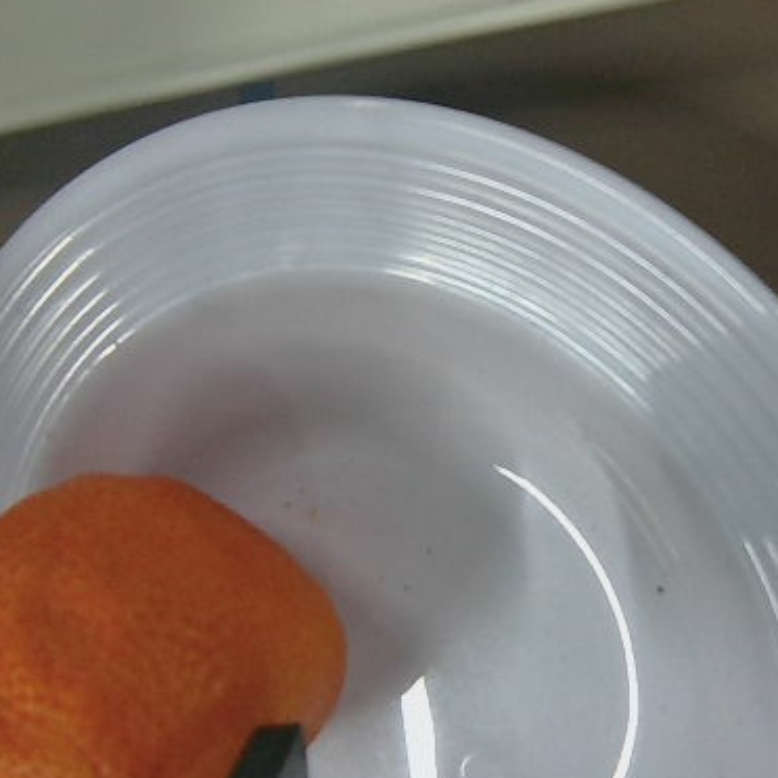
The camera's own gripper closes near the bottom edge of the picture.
Tell me the gap between the fingertips and the orange. Measure in m.
Answer:
0.084 metres
Q: how far are the fingertips from the plate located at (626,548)? Measure in m.
Answer:
0.034 metres
